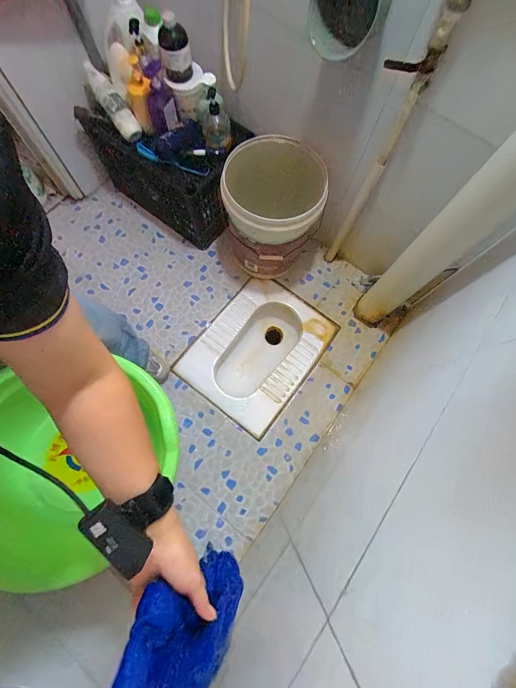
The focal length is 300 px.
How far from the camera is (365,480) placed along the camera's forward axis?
3.001 ft

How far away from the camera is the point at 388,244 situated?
3.392 ft

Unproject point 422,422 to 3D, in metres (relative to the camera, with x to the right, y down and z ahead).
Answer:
(0.515, 0.248, 0.927)

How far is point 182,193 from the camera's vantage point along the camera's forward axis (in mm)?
1063

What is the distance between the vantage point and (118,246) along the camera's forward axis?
47.43 inches

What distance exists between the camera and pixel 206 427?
1.005m

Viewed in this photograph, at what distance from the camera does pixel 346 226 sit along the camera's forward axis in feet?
3.472

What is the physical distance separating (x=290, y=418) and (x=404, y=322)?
20.87 inches

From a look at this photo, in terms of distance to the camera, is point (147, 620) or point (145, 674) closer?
point (145, 674)

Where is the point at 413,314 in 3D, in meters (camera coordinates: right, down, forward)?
(0.540, -0.101, 1.022)

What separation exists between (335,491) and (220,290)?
2.665 feet

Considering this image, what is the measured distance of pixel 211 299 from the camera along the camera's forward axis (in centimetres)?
114.3

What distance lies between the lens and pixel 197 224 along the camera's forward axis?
1.139 meters

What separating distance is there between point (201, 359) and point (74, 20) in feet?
3.493

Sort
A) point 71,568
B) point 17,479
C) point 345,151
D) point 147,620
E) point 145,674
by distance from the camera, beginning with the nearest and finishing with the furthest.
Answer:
point 145,674, point 147,620, point 71,568, point 17,479, point 345,151

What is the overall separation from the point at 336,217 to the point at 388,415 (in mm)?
703

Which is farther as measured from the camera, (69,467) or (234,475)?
(234,475)

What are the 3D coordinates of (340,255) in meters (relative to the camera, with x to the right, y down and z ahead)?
(0.324, -0.349, 1.159)

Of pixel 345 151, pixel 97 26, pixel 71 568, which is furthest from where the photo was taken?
pixel 97 26

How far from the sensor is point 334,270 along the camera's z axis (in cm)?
117.1

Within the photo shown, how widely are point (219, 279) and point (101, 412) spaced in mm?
930

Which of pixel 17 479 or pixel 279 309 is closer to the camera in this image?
pixel 17 479

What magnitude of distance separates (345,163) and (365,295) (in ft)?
1.582
